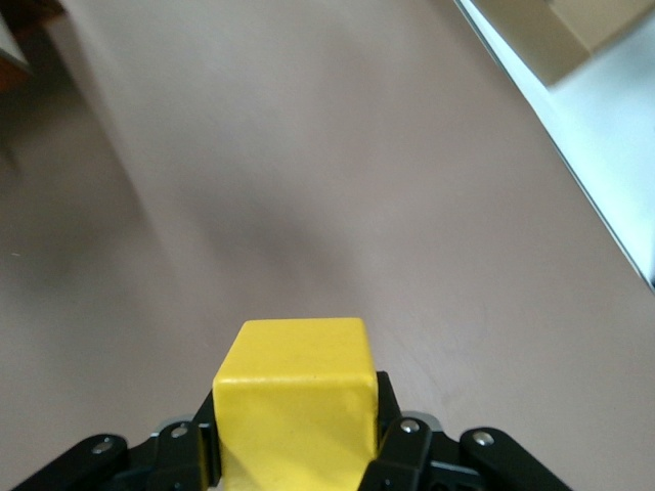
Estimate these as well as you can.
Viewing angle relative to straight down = 6 deg
